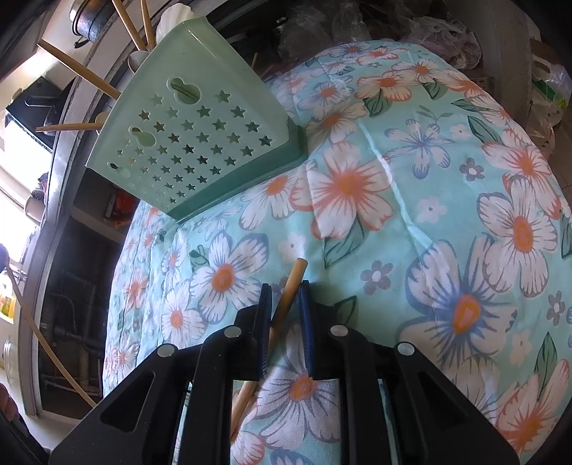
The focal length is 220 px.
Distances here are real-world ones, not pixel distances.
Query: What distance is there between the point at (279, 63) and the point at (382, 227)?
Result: 0.464 m
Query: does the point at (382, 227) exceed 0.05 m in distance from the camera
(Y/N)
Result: Y
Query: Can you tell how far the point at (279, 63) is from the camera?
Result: 0.374 m
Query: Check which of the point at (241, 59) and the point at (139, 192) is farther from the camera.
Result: The point at (139, 192)
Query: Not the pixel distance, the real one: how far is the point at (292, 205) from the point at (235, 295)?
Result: 0.069 m
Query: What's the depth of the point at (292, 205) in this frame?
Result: 0.139 m
